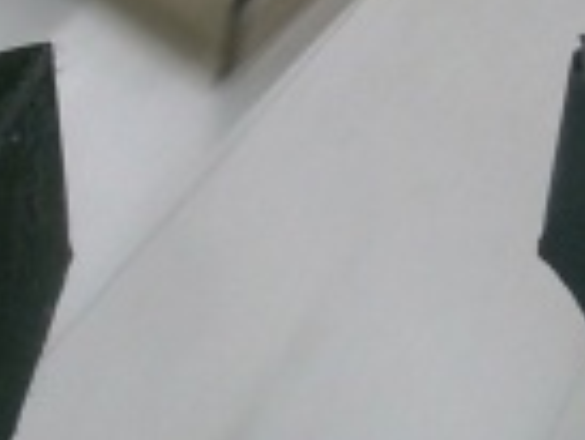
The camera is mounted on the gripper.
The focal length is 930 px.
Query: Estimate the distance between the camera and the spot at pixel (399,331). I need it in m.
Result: 0.200 meters.
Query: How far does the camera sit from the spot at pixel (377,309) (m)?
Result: 0.202 meters.
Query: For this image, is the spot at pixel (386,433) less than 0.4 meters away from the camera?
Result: Yes.
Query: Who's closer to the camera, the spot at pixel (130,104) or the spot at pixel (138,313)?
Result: The spot at pixel (138,313).
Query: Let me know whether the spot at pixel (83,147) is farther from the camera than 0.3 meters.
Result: No.
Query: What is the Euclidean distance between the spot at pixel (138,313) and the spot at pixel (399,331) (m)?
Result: 0.055 meters.
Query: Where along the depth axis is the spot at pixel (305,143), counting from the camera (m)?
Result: 0.223 meters.
